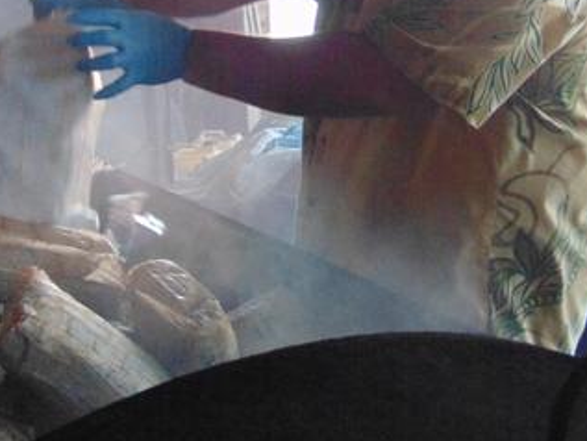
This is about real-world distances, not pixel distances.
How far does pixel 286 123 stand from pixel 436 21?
3994mm

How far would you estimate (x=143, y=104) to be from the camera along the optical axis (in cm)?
501

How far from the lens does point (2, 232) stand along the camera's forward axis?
157 centimetres

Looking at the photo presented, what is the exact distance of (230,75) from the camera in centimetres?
165

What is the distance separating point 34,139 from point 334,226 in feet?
1.87

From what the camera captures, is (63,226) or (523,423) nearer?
(523,423)

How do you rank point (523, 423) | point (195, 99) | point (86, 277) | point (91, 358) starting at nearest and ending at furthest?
point (523, 423), point (91, 358), point (86, 277), point (195, 99)

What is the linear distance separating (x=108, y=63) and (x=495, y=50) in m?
0.57

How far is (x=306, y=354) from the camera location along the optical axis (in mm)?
728

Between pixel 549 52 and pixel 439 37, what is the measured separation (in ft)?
0.61

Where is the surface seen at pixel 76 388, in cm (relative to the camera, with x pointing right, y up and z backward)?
(-23, -18, -117)

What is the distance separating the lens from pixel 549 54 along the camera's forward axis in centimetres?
162

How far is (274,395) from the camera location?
2.26 feet

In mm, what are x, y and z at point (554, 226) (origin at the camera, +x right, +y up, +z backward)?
(427, -11, -1755)

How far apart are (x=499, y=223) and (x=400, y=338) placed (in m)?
1.01

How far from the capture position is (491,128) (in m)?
1.71

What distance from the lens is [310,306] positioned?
1488 millimetres

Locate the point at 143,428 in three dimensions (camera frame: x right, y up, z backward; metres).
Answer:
(-0.09, -0.12, -0.66)

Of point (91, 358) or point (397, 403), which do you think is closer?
point (397, 403)

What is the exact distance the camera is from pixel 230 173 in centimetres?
477

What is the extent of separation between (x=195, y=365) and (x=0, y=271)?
34 cm

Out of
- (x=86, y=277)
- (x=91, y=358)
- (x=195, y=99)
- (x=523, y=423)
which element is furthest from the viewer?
(x=195, y=99)

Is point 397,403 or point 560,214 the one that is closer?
point 397,403
